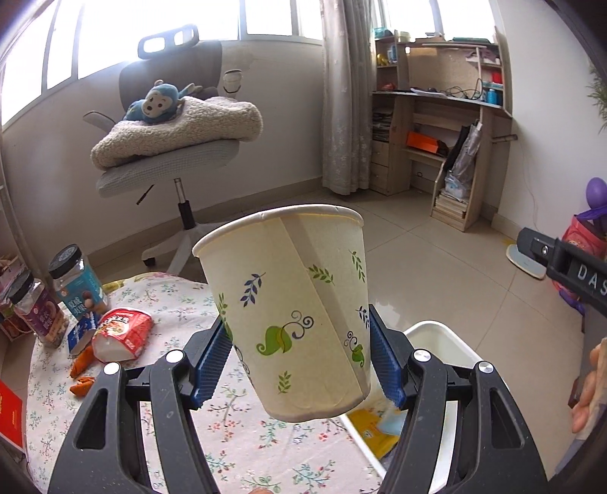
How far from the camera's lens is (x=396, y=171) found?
1.441m

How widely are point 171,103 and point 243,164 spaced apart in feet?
2.542

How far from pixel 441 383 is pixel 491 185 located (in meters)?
1.576

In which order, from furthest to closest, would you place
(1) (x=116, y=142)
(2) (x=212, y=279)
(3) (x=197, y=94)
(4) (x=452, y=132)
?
(4) (x=452, y=132)
(3) (x=197, y=94)
(1) (x=116, y=142)
(2) (x=212, y=279)

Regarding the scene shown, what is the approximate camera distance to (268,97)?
1153 mm

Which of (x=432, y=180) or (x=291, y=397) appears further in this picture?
(x=432, y=180)

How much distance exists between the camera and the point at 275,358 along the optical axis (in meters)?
0.076

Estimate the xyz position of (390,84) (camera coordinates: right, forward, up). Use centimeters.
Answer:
(67.6, 130.3, 122.6)

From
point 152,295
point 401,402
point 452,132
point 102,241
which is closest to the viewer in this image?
point 401,402

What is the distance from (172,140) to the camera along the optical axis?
0.511 m

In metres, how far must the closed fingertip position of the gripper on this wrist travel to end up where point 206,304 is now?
0.368

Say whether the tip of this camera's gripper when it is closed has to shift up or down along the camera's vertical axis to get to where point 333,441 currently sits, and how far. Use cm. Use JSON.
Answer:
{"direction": "down", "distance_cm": 18.2}

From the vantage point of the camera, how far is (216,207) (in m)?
1.314

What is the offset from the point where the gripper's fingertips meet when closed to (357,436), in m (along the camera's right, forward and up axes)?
(0.068, 0.071, -0.177)

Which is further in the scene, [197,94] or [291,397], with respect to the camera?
[197,94]

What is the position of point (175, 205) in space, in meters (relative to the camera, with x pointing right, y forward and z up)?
(-0.695, 1.178, 0.262)

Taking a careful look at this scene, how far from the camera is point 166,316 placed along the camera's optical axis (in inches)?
14.53

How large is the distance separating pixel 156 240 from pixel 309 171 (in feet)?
3.549

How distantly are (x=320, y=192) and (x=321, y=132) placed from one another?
0.418 metres

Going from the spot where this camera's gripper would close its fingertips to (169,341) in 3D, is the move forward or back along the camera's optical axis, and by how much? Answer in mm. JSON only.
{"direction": "forward", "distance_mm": 203}

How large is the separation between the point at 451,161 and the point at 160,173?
131.1 centimetres

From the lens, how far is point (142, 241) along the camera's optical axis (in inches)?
44.45

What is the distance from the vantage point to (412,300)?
72.5 centimetres

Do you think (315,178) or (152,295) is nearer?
(152,295)

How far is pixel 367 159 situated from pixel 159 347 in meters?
1.456

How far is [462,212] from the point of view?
1.035 metres

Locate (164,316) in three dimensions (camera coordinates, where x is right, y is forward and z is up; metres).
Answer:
(-0.247, 0.367, -0.119)
